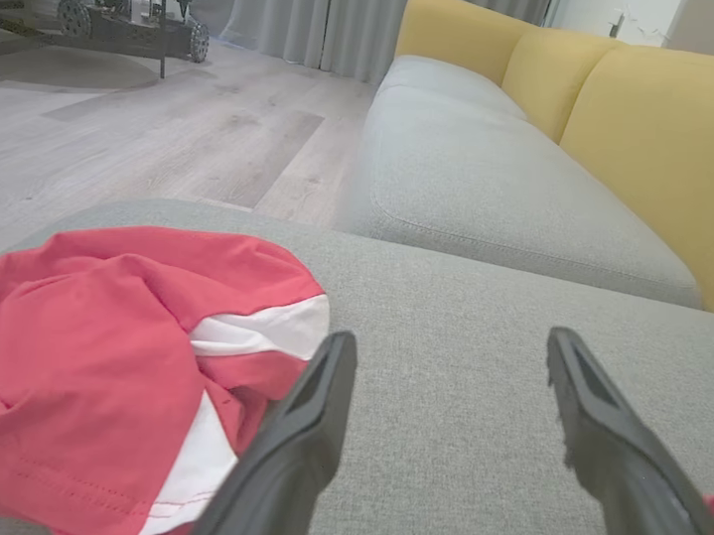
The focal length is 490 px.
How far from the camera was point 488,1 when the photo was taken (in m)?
3.12

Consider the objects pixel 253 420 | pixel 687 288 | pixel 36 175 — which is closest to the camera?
pixel 253 420

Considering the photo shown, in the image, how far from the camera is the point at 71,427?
19.8 cm

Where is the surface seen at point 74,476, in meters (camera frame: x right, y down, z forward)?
(-0.102, 0.077, 0.194)

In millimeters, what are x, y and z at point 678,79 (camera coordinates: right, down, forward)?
(692, -412, 951)

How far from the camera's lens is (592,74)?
54.80 inches

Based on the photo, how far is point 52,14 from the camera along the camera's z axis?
2.74 metres

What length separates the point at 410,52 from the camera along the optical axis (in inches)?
102.89

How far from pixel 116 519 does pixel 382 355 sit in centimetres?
16.5

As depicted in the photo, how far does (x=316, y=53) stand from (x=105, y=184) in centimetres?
244.1

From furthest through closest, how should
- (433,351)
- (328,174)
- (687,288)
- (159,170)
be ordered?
(328,174) > (159,170) > (687,288) > (433,351)

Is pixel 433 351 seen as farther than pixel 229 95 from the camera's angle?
No

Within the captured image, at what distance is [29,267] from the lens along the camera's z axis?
1.000ft

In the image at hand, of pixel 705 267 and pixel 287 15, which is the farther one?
pixel 287 15

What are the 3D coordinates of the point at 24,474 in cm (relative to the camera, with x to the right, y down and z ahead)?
(-11.8, 7.4, 19.2)

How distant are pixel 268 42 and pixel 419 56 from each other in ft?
4.47

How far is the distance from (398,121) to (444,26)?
1793 mm

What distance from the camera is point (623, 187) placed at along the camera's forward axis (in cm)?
105.8

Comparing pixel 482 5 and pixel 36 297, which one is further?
pixel 482 5

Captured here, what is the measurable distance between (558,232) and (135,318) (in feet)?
1.91

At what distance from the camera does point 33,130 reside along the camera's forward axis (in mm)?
1485

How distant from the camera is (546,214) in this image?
699 mm

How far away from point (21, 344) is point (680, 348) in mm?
454
